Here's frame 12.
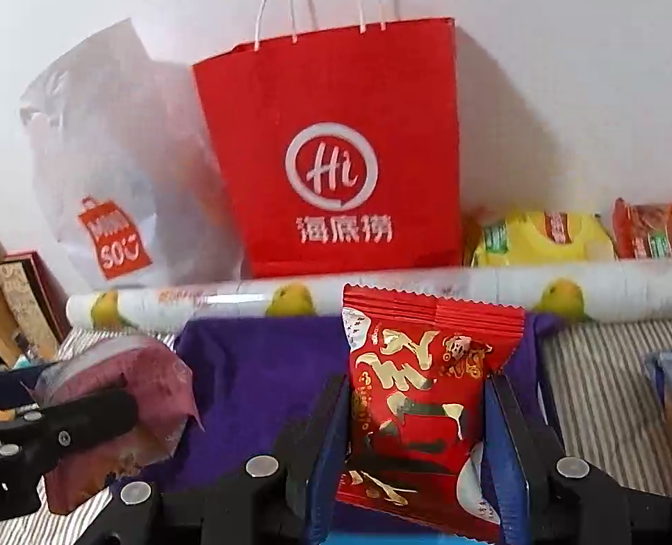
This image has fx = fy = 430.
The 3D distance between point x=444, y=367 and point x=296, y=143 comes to 300 millimeters.
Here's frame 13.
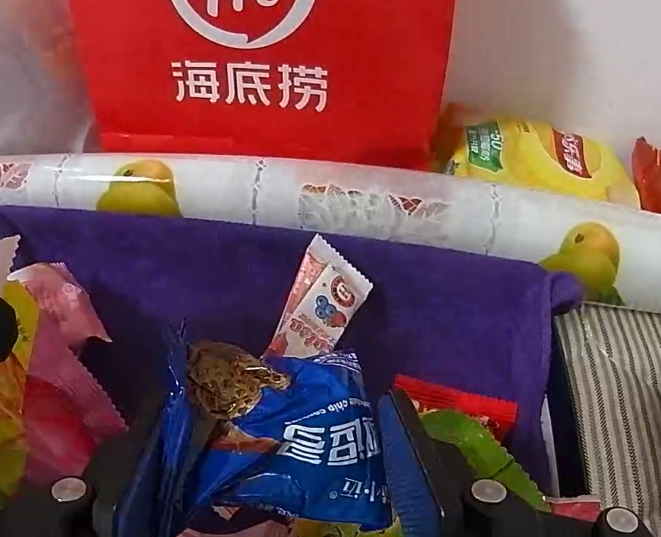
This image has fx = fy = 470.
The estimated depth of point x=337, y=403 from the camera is 111 millimeters.
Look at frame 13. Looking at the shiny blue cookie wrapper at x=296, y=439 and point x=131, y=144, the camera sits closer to the shiny blue cookie wrapper at x=296, y=439.
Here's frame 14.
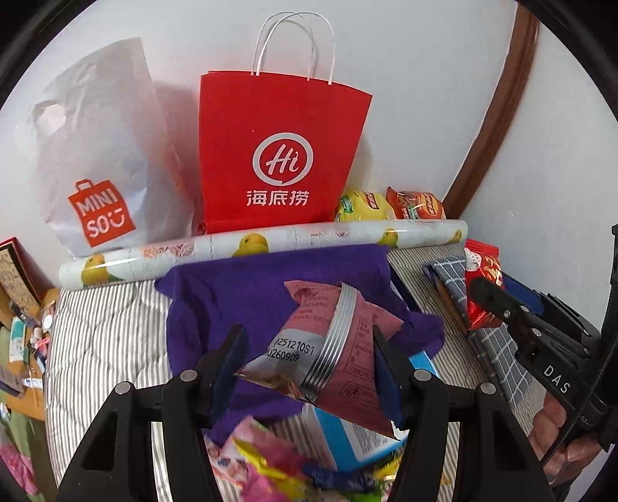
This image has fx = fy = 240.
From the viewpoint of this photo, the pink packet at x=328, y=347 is 95 millimeters away.
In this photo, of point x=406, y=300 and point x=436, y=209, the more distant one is point x=436, y=209.
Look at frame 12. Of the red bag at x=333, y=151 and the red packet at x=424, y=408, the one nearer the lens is the red packet.
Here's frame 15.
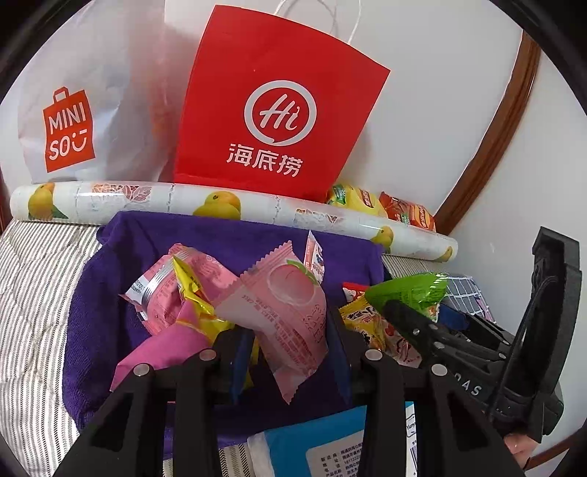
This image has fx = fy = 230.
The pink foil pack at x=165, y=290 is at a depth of 144 millimeters.
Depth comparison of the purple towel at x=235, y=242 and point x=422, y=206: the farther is point x=422, y=206.
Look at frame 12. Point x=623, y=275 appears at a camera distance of 326 millimeters.
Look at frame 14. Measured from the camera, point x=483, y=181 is 532 millimeters away.
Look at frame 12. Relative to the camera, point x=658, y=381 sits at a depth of 276 millimeters.
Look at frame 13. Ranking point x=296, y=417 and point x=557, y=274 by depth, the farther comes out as point x=557, y=274.
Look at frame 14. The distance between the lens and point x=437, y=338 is 294 millimeters.
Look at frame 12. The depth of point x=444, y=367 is 105 millimeters.
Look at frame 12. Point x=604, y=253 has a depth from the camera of 390 millimeters.
